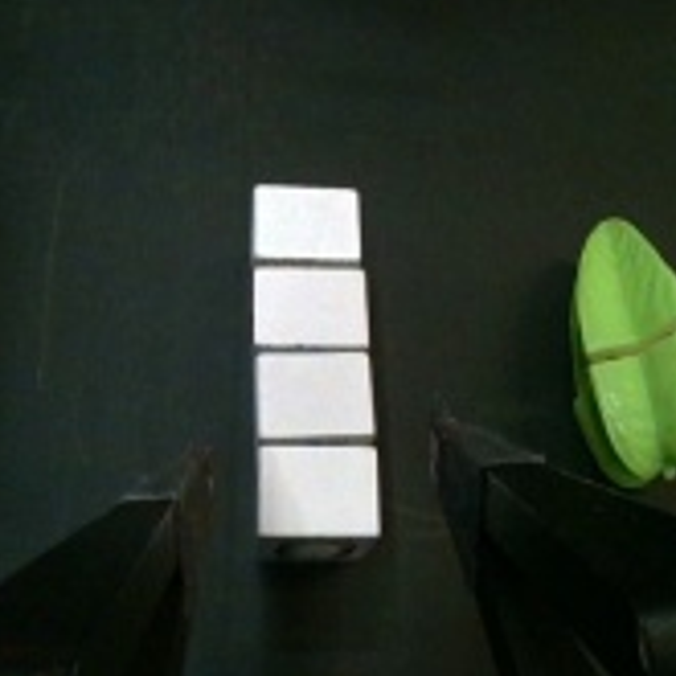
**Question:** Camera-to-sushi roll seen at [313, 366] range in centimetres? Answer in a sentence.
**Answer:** From where the picture was taken, the sushi roll seen at [313, 366] is about 20.2 cm away.

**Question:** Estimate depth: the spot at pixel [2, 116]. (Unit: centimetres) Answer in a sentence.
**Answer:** The spot at pixel [2, 116] is at a depth of 24.3 cm.

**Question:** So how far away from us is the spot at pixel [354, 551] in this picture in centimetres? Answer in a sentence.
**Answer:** Looking through the camera, the spot at pixel [354, 551] is about 20.2 cm away.

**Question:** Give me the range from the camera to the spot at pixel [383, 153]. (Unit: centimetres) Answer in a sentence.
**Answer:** The camera sees the spot at pixel [383, 153] at a depth of 25.9 cm.

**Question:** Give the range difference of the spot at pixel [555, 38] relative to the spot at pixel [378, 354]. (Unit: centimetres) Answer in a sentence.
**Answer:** Taking the spot at pixel [378, 354] as the reference, the spot at pixel [555, 38] is farther away by 4.9 cm.

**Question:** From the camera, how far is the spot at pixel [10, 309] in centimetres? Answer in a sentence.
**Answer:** Seen from the camera, the spot at pixel [10, 309] lies at a depth of 22.4 cm.

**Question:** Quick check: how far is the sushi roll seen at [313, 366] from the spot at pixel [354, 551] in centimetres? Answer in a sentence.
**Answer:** A straight line from the sushi roll seen at [313, 366] to the spot at pixel [354, 551] would be 4.6 cm long.

